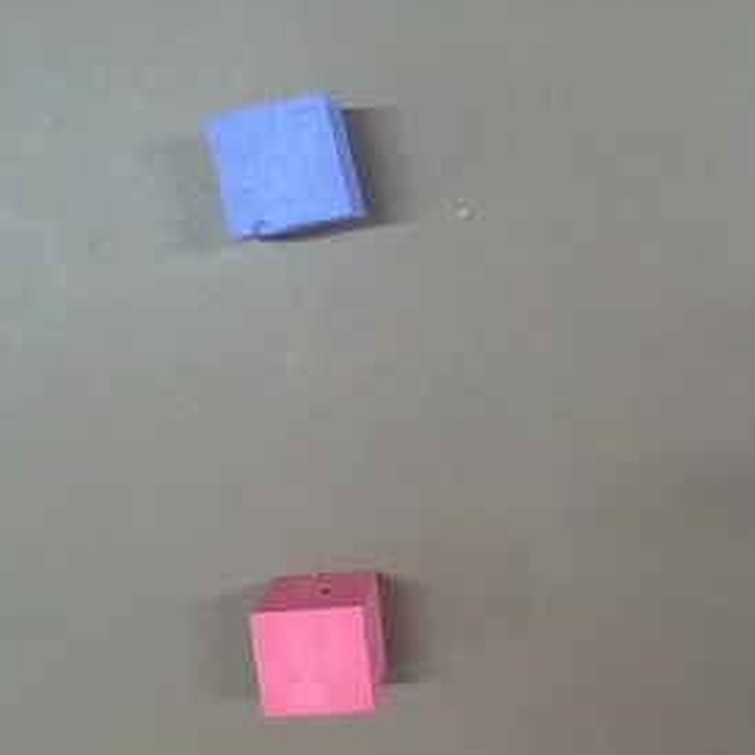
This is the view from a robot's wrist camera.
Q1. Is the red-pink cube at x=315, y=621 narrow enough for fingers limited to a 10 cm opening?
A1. yep

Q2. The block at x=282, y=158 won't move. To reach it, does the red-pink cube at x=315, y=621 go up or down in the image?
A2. up

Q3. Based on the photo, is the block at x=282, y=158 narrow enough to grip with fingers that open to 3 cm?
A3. nope

